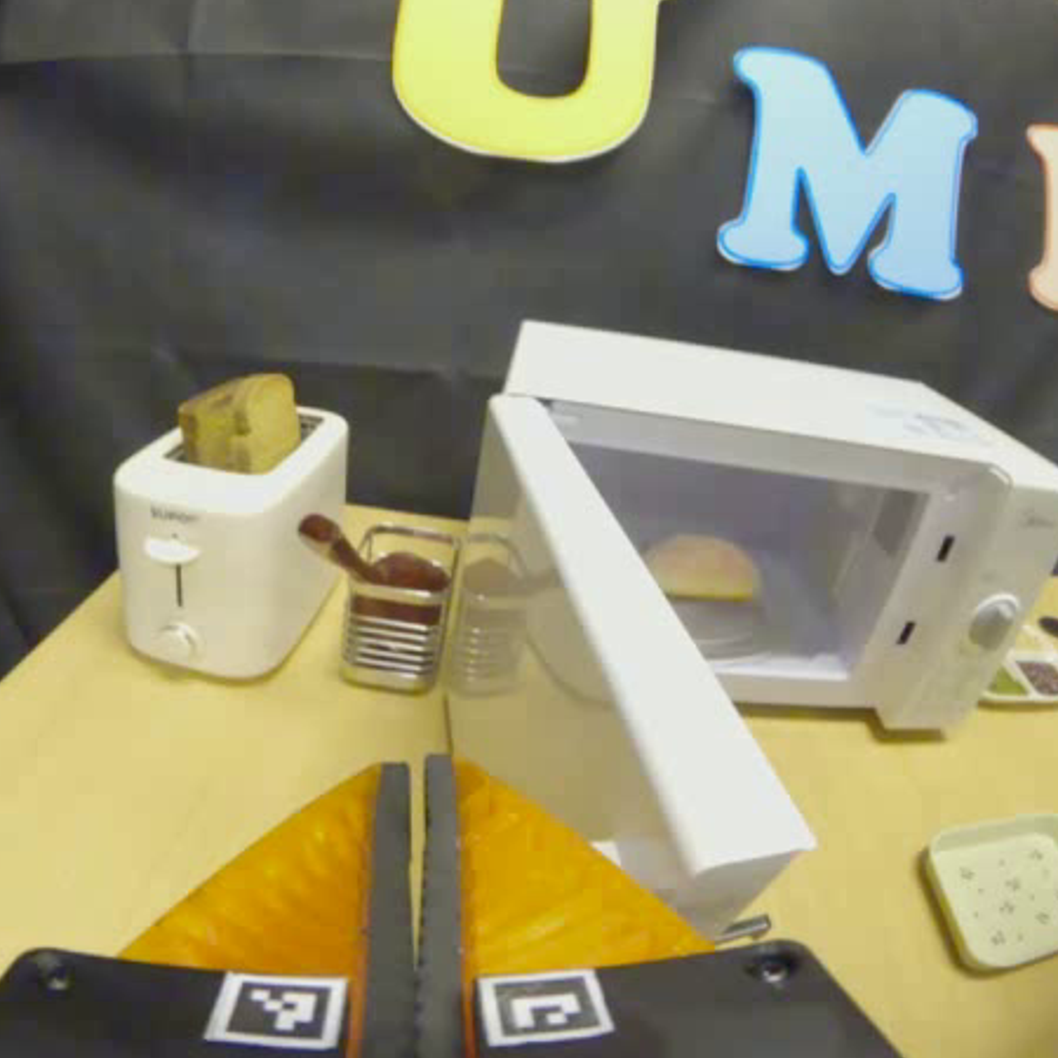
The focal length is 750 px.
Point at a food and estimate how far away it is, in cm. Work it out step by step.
Position in the image: (240, 422)
Edges: (183, 438), (298, 415)
Apparent size = √((298 - 183)² + (438 - 415)²) = 117 px
True size ≈ 9.2 cm
Depth = focal length × true size / apparent size = 750 × 9.2 / 117 = 59.0 cm
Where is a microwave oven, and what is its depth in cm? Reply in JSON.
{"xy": [795, 461], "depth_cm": 44.5}
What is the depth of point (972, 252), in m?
0.798
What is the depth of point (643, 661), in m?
0.193
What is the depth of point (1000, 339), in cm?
82.1
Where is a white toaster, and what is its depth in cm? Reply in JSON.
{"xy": [231, 579], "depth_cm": 49.5}
